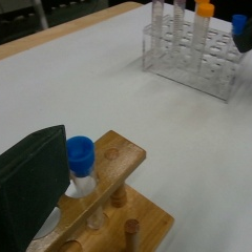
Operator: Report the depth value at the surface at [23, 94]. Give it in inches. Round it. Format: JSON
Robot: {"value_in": 14}
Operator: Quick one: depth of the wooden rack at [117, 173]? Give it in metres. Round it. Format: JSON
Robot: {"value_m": 0.15}
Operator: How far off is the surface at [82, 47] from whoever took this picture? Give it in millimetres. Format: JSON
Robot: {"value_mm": 461}
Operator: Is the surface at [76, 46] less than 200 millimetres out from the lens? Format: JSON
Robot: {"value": false}
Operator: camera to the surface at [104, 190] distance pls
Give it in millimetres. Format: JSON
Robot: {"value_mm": 144}
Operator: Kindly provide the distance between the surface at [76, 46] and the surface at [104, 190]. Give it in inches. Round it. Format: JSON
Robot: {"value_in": 15}
